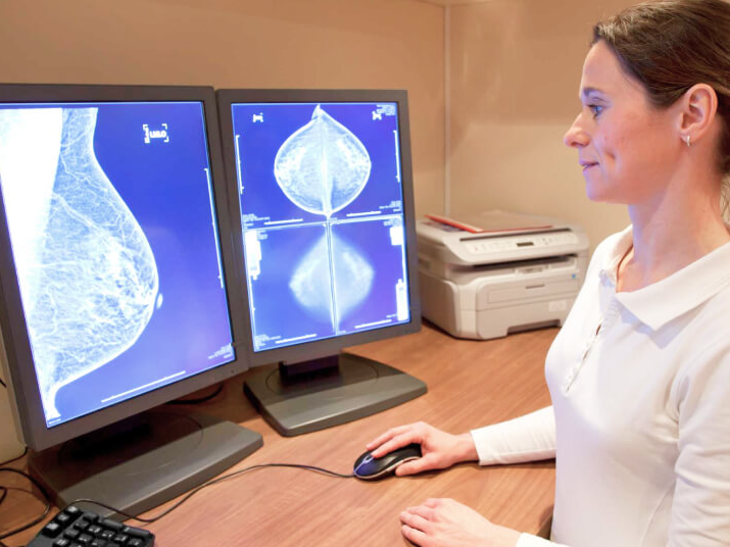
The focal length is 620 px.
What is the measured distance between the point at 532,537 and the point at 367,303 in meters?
0.63

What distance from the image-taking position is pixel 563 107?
185 centimetres

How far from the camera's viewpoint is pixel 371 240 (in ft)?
4.39

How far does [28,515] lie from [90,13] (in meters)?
0.90

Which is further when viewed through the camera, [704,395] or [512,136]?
[512,136]

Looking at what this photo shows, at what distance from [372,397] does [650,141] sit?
73 centimetres

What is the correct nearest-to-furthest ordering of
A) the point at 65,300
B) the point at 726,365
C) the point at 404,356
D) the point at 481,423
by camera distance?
the point at 726,365, the point at 65,300, the point at 481,423, the point at 404,356

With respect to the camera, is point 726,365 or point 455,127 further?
point 455,127

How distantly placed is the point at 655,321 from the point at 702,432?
0.15 metres

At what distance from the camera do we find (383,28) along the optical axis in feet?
6.01

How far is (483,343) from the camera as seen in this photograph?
1.58 metres

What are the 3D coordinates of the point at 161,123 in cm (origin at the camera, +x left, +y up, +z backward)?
(34, 25, -105)

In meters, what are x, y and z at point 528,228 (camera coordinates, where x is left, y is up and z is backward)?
(-0.45, 0.12, -1.67)

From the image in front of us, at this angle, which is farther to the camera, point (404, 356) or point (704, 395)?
point (404, 356)

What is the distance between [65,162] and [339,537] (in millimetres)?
679

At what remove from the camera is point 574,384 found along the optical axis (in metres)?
0.89

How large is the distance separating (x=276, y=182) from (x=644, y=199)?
27.2 inches

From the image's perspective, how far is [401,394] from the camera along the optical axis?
1.28 m

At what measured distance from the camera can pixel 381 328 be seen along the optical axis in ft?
4.50

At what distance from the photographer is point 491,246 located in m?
1.59

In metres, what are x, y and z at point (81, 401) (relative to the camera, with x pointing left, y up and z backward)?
(0.44, -0.20, -0.99)

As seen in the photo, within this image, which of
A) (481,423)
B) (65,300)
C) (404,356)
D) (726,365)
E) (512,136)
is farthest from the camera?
(512,136)

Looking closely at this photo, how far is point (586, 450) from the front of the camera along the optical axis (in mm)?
854
